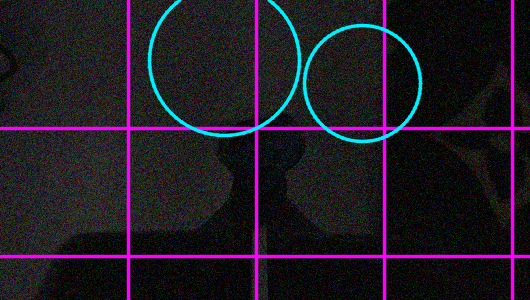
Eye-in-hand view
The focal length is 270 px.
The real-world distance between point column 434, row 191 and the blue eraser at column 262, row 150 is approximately 12.1 inches.
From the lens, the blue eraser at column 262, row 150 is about 4.0 inches away.
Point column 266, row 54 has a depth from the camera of 15.3 inches.
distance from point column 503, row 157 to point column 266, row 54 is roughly 11.9 inches
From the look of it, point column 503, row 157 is 10.3 inches from the camera.
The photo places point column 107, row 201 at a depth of 13.8 inches.
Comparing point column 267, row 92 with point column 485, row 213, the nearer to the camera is point column 485, row 213.
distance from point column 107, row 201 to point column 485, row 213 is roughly 17.2 inches
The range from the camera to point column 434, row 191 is 12.7 inches.
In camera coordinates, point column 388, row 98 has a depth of 16.2 inches.
